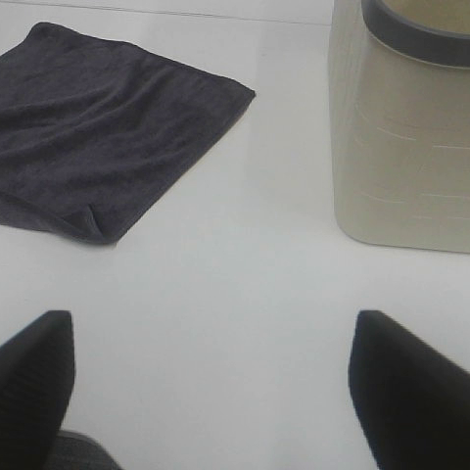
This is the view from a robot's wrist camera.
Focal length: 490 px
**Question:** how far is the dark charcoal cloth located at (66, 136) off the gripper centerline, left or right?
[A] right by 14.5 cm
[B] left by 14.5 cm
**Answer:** [B] left by 14.5 cm

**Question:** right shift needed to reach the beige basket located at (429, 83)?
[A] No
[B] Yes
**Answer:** [B] Yes

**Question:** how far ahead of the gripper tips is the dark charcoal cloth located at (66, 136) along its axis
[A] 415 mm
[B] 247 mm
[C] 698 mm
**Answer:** [A] 415 mm

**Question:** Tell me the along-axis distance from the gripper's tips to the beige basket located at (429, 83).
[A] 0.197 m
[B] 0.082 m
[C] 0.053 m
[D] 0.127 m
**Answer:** [A] 0.197 m

